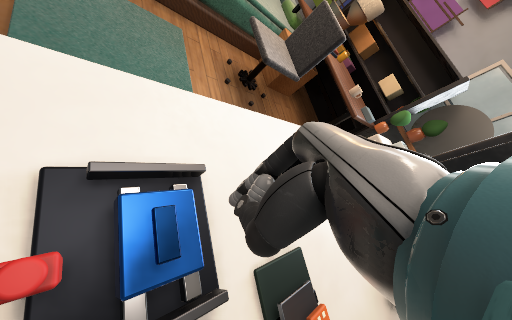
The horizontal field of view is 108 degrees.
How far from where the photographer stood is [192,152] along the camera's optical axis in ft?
1.377

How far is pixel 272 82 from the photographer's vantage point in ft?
7.636

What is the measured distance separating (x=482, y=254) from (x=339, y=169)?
0.042 meters

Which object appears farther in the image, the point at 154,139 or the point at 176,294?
the point at 154,139

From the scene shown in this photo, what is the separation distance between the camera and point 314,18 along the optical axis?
1693mm

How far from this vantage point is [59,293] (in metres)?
0.212

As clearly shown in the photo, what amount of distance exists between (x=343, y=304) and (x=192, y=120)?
2.244 feet

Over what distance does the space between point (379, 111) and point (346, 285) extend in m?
2.446

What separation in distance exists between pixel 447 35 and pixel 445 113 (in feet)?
3.280

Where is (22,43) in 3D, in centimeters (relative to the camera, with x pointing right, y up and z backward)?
(-36.5, 18.2, -29.3)

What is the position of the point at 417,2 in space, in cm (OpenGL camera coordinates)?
(199.8, 194.9, -231.5)

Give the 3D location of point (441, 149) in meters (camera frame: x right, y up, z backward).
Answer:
(2.043, 0.116, -2.061)

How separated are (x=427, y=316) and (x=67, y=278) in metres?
0.332

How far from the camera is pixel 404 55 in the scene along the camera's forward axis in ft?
7.372

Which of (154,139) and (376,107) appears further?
(376,107)

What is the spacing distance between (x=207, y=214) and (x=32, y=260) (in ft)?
0.886

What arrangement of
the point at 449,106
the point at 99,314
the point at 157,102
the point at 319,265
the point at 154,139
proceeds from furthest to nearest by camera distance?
the point at 449,106
the point at 319,265
the point at 157,102
the point at 154,139
the point at 99,314

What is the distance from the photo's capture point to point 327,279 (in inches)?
22.01

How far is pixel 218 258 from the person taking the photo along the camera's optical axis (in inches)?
14.40

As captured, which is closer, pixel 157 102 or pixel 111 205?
pixel 111 205

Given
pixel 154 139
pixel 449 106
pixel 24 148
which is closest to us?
pixel 24 148

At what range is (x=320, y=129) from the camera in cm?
10.8

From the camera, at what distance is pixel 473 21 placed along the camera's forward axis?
2.075 metres
